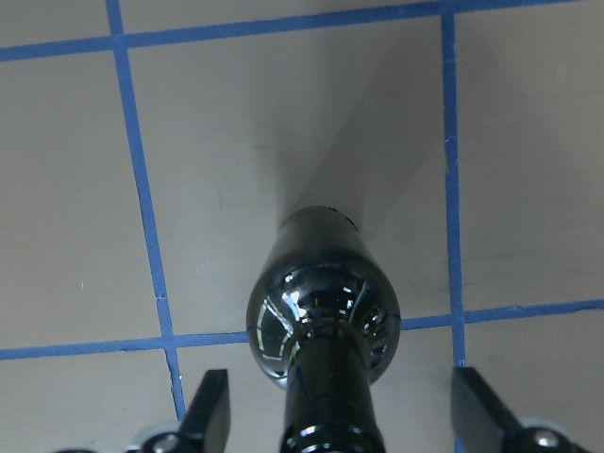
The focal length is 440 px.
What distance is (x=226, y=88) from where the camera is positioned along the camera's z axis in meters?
0.33

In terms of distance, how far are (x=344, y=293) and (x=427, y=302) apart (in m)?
0.20

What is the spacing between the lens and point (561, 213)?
0.34m

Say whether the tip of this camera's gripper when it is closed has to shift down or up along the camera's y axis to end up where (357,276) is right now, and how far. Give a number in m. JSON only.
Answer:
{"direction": "up", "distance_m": 0.037}

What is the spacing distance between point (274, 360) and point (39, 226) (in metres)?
0.26

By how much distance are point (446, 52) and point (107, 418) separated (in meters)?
0.41

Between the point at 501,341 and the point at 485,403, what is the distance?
0.886 ft

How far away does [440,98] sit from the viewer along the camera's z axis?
1.070 feet

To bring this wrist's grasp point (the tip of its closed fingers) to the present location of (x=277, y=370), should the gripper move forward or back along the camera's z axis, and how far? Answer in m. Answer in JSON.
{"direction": "forward", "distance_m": 0.032}

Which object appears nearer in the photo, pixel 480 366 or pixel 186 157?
pixel 186 157

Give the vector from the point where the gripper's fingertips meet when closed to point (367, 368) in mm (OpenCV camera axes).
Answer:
(13, -2, 13)

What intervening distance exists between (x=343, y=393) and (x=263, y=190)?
0.23 meters

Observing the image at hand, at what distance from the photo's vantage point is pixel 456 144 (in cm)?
33.3

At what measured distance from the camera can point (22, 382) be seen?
37.8cm

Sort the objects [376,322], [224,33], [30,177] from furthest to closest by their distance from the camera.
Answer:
[30,177] > [224,33] > [376,322]

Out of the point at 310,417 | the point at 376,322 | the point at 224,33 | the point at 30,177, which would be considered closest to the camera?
the point at 310,417

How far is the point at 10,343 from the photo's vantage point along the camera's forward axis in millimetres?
370

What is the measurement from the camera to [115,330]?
36.7 cm

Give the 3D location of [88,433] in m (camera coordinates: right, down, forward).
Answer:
(-0.194, 0.185, 0.387)

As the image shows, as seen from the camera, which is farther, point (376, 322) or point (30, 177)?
point (30, 177)

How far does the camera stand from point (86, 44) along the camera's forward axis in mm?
320

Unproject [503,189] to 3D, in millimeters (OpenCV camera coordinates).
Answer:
(154, -29, 340)

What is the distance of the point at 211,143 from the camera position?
33.4 cm

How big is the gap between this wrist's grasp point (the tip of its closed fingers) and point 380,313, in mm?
42

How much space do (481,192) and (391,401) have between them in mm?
192

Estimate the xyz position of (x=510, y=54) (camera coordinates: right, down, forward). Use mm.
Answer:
(150, -126, 320)
